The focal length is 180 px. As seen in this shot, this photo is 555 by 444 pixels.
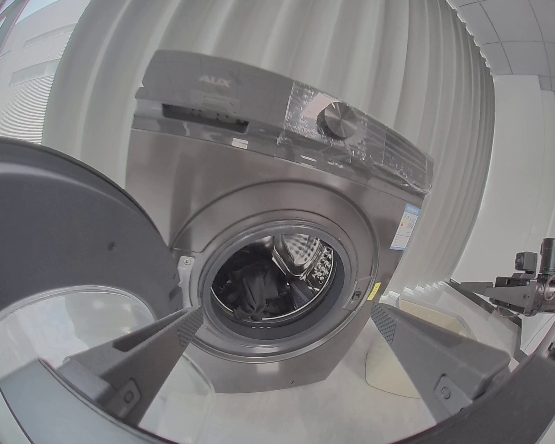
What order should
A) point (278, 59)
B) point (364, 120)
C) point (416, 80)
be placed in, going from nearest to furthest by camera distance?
point (364, 120) → point (278, 59) → point (416, 80)

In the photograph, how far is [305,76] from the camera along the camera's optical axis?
1.961 ft

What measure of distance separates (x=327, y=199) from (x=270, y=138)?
0.438ft

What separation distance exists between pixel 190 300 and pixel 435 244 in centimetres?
172.6

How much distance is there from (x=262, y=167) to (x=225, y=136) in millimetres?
66

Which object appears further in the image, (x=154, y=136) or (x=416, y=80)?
(x=416, y=80)

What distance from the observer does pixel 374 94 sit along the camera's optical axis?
67.3 cm

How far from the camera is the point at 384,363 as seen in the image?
1.676 ft

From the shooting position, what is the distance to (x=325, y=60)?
1.820ft

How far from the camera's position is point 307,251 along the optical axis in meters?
0.71

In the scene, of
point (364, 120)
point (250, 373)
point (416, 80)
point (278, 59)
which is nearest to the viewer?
point (364, 120)

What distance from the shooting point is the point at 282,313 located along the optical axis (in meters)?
0.49

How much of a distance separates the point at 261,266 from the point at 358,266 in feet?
0.91

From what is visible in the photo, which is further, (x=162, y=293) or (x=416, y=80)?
(x=416, y=80)

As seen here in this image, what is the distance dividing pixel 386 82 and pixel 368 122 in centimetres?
75.7

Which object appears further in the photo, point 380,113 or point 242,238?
point 380,113

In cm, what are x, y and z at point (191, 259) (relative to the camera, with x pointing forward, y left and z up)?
(27.6, 14.1, -6.2)

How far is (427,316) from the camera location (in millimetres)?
606

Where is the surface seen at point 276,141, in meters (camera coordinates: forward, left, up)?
(0.235, 0.001, 0.112)

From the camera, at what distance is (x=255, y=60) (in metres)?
0.52

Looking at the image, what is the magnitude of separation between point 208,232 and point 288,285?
47.6cm

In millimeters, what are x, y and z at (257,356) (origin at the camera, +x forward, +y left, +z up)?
(402, 53, -350)

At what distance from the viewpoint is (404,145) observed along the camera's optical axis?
0.29 metres
